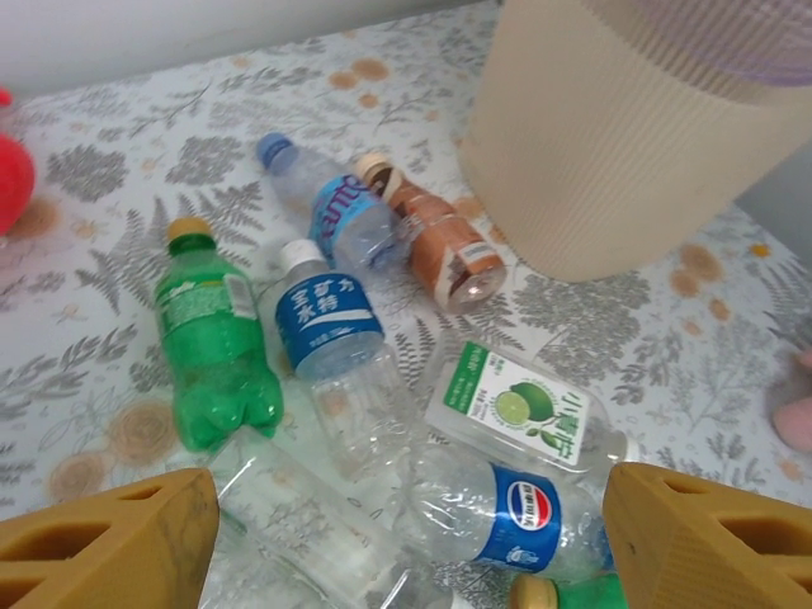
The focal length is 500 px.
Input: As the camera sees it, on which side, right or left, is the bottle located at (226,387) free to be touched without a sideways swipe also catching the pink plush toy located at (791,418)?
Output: left
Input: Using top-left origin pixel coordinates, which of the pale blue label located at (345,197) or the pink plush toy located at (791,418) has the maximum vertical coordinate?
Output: the pink plush toy
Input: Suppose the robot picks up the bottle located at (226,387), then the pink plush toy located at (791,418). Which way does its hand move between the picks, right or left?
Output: right
